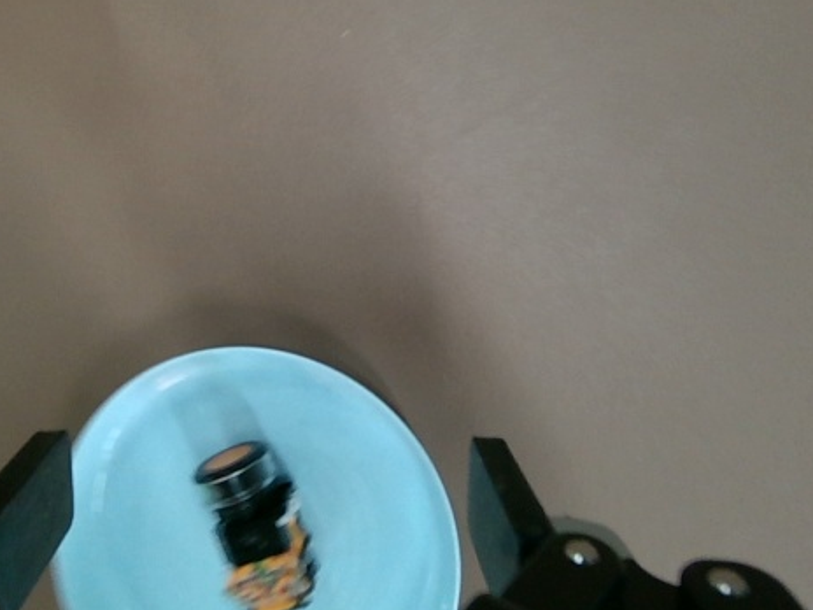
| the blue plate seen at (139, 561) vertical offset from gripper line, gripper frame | down 12 centimetres |
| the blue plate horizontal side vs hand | left |
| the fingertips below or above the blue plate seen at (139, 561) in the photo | above |
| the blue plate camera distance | 32 centimetres |
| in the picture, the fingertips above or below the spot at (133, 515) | above |
